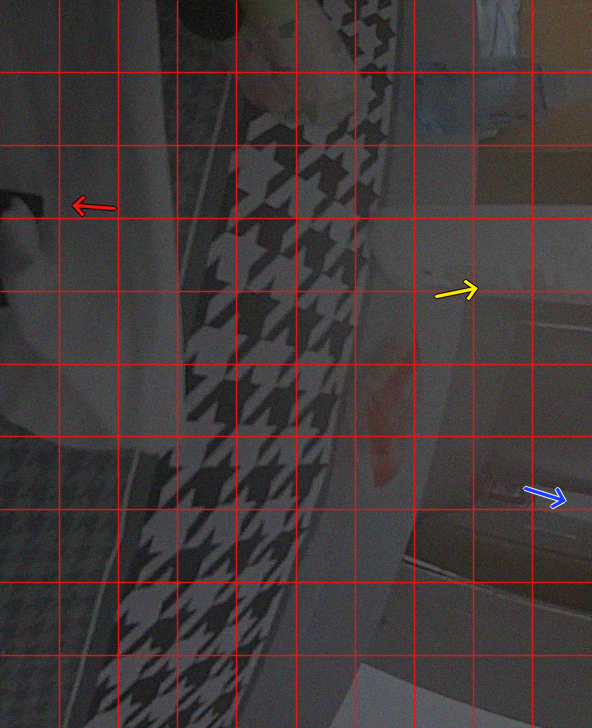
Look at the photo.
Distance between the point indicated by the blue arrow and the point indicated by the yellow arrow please 139.9 inches
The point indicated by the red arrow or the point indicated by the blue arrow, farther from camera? the point indicated by the blue arrow
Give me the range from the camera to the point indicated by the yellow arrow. 10.7 inches
